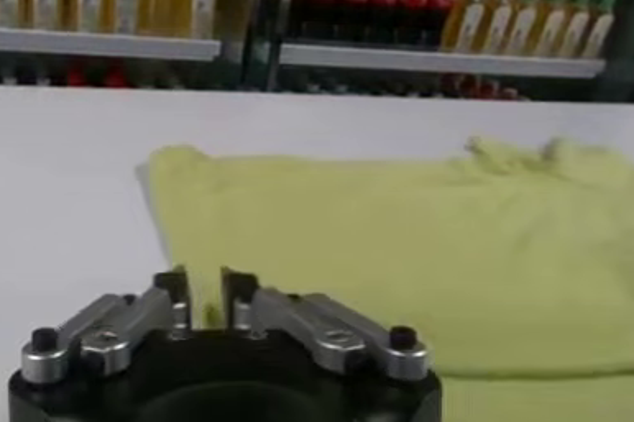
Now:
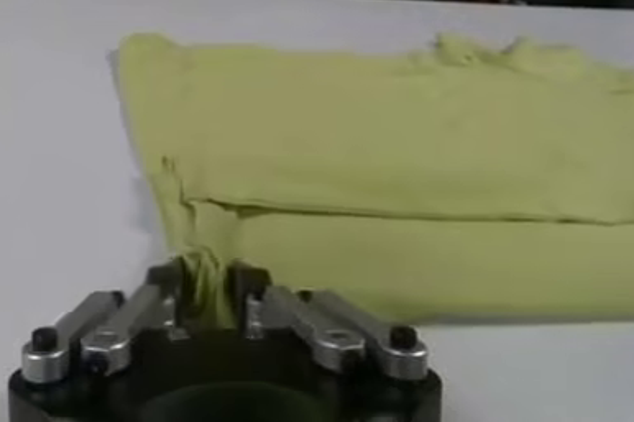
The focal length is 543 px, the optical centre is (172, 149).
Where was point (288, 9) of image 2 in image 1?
[312, 110]
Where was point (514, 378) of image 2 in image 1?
out of view
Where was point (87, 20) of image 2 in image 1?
[108, 128]
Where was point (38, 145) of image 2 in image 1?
[71, 288]
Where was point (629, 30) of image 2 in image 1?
out of view
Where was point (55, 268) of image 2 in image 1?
out of view
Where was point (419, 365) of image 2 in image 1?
on the gripper
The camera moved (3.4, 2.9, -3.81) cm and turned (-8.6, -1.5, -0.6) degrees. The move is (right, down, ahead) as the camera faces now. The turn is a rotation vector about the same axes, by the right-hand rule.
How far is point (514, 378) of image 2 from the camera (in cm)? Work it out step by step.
Match in image 1: out of view, so can't triangulate
Estimated depth ~ 21.2 cm
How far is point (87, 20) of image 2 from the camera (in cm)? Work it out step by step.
Match in image 1: (108, 128)
Lens distortion: small
Corrected for the turn = (108, 128) rotated by (8.6, 1.5, 0.6) degrees = (122, 45)
Shift in x = 122 - 87 = 35 px
Pixels from centre = 122 - 172 = -50 px
Depth = (focal length * move right - pixels from centre * move ahead) / shift = (543 * 3.4 - (-50) * (-3.81)) / 35 = (1846.2 - 190.5) / 35 = 1655.7 / 35 = 47.3 cm
